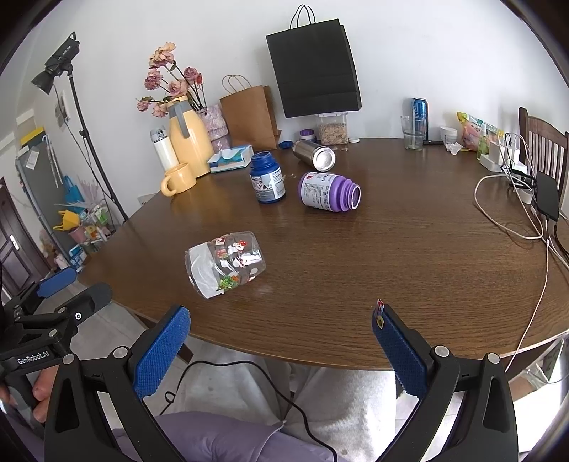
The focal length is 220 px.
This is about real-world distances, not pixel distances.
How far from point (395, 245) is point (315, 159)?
0.303 meters

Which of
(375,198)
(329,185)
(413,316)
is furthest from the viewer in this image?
(375,198)

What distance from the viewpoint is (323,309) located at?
0.235m

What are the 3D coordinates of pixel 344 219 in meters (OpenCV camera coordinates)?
(0.104, -0.036, 0.355)

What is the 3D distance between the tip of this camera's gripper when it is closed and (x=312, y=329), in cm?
11.1

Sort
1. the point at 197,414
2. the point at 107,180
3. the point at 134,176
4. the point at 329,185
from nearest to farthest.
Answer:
1. the point at 197,414
2. the point at 329,185
3. the point at 107,180
4. the point at 134,176

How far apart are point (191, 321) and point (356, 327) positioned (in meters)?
0.203

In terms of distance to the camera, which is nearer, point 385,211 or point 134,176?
point 385,211

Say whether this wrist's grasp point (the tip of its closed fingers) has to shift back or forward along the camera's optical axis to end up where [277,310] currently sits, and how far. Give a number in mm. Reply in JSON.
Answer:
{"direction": "forward", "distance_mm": 117}

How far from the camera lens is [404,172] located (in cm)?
45.2

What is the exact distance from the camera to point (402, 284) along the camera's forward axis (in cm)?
23.1

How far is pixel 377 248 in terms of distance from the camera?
0.286 meters

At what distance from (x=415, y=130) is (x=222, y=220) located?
2.097 feet

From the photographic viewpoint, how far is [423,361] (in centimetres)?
5.7

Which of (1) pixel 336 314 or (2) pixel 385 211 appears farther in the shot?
(2) pixel 385 211

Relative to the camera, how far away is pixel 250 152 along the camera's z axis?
0.708 m

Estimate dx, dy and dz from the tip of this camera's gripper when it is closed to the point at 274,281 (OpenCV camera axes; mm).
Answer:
(-11, 18, 153)

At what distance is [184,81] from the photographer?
1.873 feet

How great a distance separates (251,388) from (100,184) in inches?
77.42

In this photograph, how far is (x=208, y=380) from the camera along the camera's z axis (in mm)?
317

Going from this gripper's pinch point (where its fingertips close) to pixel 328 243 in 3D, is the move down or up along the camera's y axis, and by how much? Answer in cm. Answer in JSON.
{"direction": "up", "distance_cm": 3.1}

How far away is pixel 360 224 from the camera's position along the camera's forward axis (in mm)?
335

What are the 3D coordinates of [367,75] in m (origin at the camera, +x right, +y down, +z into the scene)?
(0.302, -0.578, 0.562)

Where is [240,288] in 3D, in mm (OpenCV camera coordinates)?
(-56, 64, 286)

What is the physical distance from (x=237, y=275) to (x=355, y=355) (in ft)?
0.535

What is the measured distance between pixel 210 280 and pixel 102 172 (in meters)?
1.045
